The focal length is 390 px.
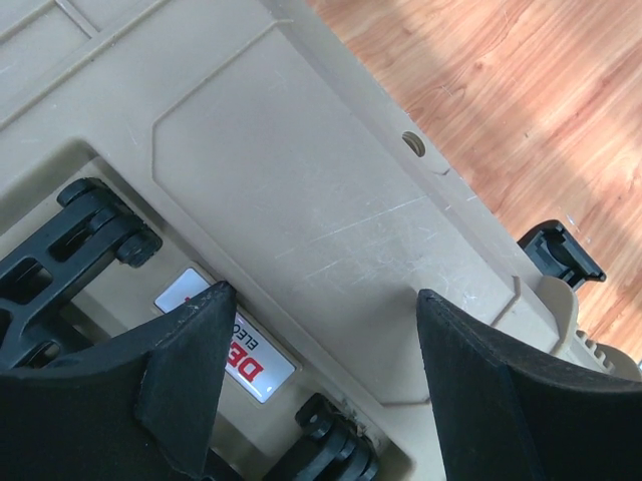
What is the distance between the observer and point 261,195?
5.74 inches

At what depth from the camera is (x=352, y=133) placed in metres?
0.15

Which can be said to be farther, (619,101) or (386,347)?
(619,101)

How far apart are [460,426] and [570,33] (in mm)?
495

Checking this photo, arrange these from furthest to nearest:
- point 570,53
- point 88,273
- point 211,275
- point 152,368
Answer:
1. point 570,53
2. point 211,275
3. point 88,273
4. point 152,368

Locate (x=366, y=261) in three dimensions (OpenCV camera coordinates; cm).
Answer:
(1.5, 0.7, 15.1)

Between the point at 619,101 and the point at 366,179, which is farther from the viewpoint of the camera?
the point at 619,101

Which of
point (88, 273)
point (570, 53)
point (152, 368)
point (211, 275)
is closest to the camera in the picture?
point (152, 368)

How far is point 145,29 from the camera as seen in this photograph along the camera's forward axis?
0.447 ft

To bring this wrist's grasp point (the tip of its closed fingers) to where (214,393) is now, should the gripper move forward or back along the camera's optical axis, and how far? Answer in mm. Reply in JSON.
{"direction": "back", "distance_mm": 28}

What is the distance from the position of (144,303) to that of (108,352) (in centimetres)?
6.1

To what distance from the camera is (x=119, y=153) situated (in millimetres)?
133

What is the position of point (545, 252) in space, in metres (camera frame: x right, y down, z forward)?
(0.144, 0.005, 0.256)

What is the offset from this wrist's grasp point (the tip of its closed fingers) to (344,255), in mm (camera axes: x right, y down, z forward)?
(7, -14, 0)

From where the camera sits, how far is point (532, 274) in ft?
0.59

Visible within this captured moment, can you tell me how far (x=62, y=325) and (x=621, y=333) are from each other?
0.53 meters

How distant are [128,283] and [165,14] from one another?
0.10 m

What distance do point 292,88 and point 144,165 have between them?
62mm

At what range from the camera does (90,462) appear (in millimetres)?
65

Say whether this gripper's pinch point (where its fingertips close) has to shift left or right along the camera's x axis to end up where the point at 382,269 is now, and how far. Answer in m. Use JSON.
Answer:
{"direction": "right", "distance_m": 0.022}

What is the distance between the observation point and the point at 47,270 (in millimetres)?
119

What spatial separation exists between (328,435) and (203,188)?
10.0 cm

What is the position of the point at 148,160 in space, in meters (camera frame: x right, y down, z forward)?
(-0.062, -0.029, 0.135)

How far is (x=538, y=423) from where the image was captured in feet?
0.20

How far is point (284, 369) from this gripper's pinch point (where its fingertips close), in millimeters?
34

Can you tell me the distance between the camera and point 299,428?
0.15 meters

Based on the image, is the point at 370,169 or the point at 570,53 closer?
the point at 370,169
